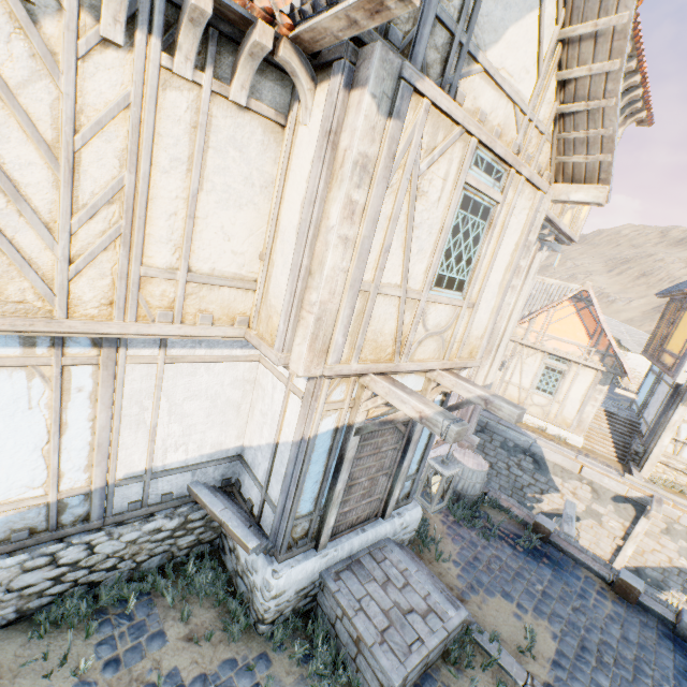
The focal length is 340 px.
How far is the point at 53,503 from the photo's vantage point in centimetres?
419

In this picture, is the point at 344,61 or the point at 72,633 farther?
the point at 72,633

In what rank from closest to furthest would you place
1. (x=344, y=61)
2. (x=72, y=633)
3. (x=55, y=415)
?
1. (x=344, y=61)
2. (x=55, y=415)
3. (x=72, y=633)

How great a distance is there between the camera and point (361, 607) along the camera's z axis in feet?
15.7

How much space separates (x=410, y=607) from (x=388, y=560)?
75 cm

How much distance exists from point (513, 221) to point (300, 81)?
3.49 m

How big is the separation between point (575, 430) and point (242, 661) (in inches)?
588

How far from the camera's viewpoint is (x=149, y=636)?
449cm

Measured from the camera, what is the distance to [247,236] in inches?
153

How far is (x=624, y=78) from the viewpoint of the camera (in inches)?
265

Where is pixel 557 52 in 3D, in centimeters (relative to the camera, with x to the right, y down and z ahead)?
(282, -384, 452)

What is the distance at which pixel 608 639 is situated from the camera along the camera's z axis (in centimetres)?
614

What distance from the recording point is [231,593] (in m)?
5.26

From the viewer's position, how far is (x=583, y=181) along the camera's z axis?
536 cm

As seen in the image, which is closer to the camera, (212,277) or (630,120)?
(212,277)

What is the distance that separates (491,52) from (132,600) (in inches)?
325

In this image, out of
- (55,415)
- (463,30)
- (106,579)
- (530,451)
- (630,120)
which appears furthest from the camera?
(530,451)

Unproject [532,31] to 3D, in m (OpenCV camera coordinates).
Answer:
(2.28, -3.76, 4.14)

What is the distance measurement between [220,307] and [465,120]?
336cm

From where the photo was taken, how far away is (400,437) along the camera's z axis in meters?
5.59

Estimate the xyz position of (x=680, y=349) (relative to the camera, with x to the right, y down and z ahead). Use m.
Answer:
(11.69, 0.21, 11.93)

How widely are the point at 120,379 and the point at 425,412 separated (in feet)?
11.8
